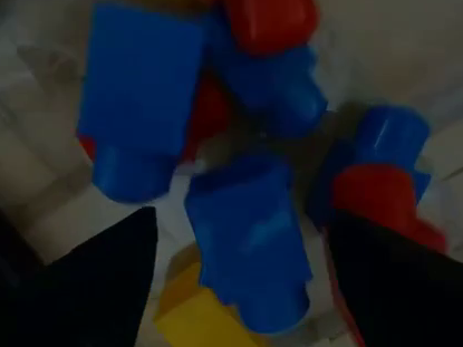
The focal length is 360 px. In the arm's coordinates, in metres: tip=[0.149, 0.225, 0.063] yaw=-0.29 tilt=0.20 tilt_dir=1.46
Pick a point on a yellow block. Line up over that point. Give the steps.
Yellow block: at (199, 325)
Spot straight below the gripper: (248, 223)
Error right in the picture ≈ -0.020 m
Error up in the picture ≈ -0.059 m
Picture right, in the arm's axes = (cos(yaw), sin(yaw)) = (cos(-0.29), sin(-0.29)) = (0.958, -0.286)
Picture up, in the arm's axes = (-sin(yaw), cos(yaw)) = (0.286, 0.958)
Move = error right × picture right + error up × picture up = -0.020 × (0.958, -0.286) + (-0.059) × (0.286, 0.958) = (-0.036, -0.051) m
Goal = tip + move = (0.149, 0.225) + (-0.036, -0.051) = (0.113, 0.174) m
Distance to move = √((-0.036)² + (-0.051)²) = 0.062 m
Lined up before moving (within 0.02 m)? 0.062 ≥ 0.02, so no
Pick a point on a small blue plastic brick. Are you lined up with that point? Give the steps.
Small blue plastic brick: at (256, 272)
Spot straight below the gripper: (248, 223)
Error right in the picture ≈ 0.003 m
Error up in the picture ≈ -0.016 m
Picture right, in the arm's axes = (cos(yaw), sin(yaw)) = (cos(-0.29), sin(-0.29)) = (0.958, -0.286)
Picture up, in the arm's axes = (-sin(yaw), cos(yaw)) = (0.286, 0.958)
Move = error right × picture right + error up × picture up = 0.003 × (0.958, -0.286) + (-0.016) × (0.286, 0.958) = (-0.002, -0.016) m
Goal = tip + move = (0.149, 0.225) + (-0.002, -0.016) = (0.147, 0.209) m
Distance to move = √((-0.002)² + (-0.016)²) = 0.016 m
Lined up (within 0.02 m)? 0.016 < 0.02, so yes
